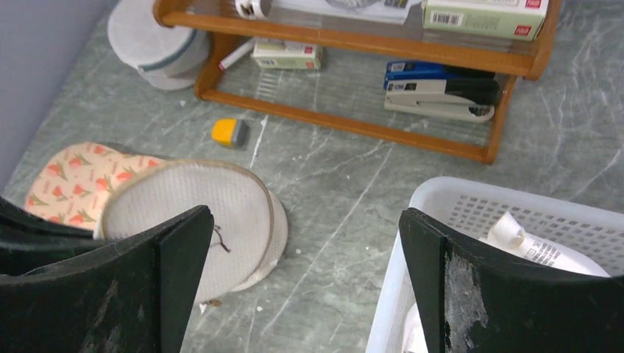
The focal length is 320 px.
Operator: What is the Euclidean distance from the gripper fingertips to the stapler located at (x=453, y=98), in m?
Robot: Roughly 0.362 m.
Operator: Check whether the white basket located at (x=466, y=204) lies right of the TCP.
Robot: Yes.
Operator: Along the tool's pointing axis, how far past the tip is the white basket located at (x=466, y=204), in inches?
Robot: About 4.9 in, forward only.
